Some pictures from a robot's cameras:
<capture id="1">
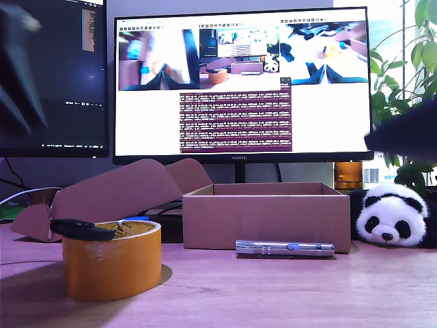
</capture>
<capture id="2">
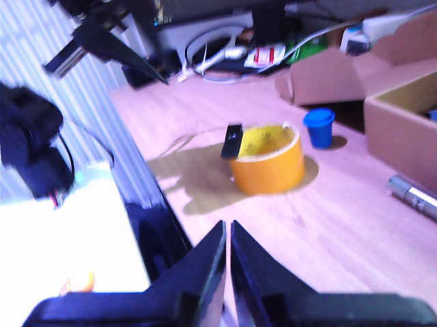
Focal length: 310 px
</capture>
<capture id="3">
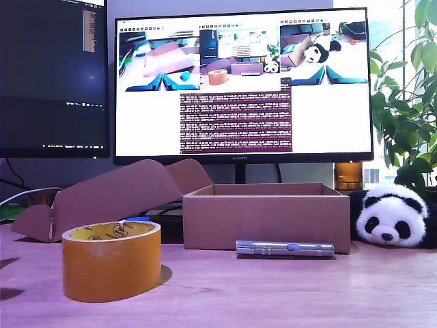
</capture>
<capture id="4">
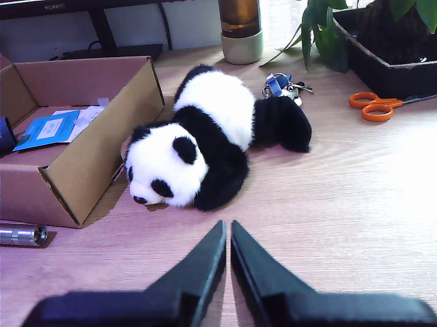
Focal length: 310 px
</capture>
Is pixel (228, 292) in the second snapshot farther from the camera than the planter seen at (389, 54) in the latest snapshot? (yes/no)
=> No
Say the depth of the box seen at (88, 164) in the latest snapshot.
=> 26.9 cm
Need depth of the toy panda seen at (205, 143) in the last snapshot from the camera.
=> 26.8 cm
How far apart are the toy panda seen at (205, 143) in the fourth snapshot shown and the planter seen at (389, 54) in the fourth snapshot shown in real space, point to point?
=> 27.8 cm
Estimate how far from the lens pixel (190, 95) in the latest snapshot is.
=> 29.6 cm
